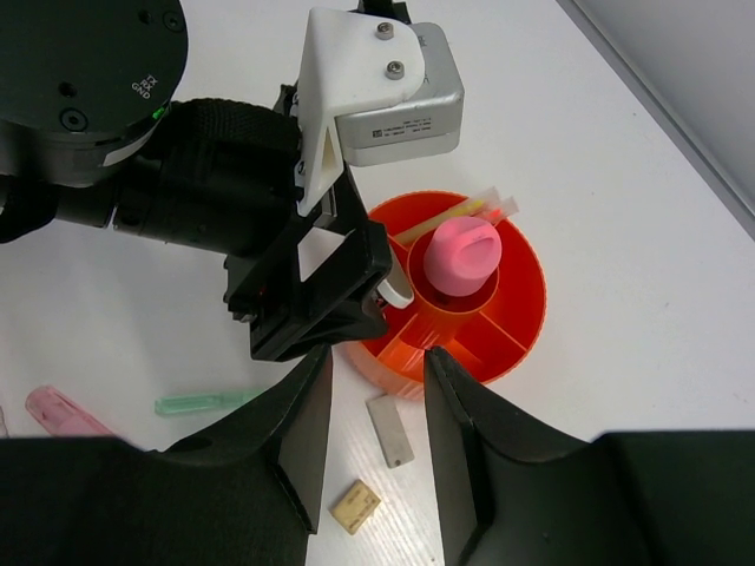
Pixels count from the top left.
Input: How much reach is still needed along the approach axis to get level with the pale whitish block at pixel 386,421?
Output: 3.2 inches.
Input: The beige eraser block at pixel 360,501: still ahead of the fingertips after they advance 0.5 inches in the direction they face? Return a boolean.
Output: True
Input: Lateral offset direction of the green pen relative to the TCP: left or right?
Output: Left.
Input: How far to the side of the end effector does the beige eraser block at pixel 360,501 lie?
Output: 0.6 inches to the left.
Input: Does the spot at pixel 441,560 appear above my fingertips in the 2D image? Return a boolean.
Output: False.
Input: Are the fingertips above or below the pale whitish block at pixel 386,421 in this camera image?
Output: Above.
